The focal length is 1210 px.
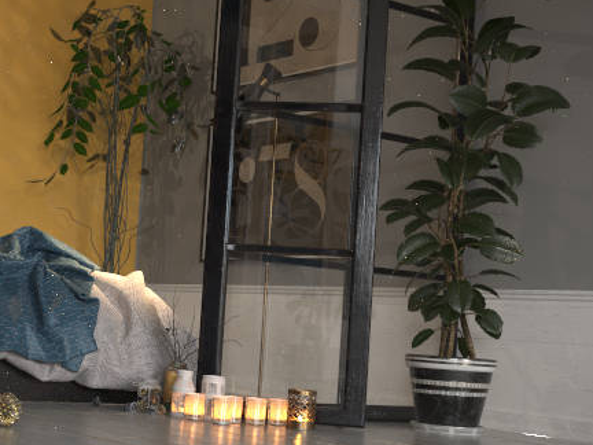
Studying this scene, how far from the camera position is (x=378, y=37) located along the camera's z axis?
4701 mm

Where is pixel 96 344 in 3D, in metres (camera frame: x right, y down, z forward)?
(-0.79, 0.48, 4.73)

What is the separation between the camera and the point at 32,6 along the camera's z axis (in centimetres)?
718

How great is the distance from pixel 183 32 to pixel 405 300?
285 cm

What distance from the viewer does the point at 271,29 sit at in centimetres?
475

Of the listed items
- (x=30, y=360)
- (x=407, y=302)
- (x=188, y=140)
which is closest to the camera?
(x=30, y=360)

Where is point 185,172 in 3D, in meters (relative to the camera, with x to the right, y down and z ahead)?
(-0.67, -0.30, 7.30)

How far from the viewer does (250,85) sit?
4.74m

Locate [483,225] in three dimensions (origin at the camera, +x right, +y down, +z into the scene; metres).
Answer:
(0.68, 0.01, 4.56)

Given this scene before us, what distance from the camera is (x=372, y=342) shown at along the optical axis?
5220mm

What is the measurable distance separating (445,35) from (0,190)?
10.0 feet

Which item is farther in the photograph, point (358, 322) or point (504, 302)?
point (504, 302)

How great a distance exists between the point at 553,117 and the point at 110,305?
202 centimetres

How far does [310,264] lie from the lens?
4.65 meters

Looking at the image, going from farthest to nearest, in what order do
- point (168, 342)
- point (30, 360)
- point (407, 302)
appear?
point (407, 302) → point (168, 342) → point (30, 360)

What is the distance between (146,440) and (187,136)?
398 centimetres

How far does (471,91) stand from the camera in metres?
4.61

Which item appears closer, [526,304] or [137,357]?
[137,357]

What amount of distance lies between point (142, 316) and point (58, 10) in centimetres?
299

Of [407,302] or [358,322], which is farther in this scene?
[407,302]

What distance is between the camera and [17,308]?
463cm

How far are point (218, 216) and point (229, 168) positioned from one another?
0.19m

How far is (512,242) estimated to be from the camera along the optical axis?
15.6ft
